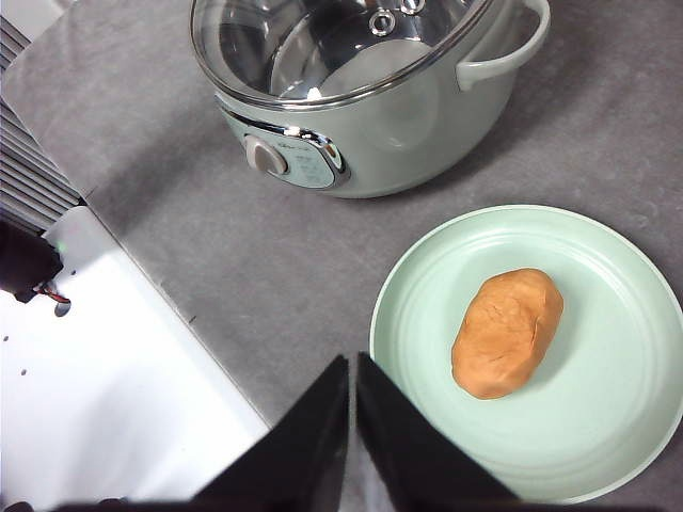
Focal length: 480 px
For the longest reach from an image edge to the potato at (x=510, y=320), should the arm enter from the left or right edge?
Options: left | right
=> left
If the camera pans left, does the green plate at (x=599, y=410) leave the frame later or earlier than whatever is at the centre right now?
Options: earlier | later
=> earlier
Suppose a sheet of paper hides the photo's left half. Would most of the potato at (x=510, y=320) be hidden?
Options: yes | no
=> no
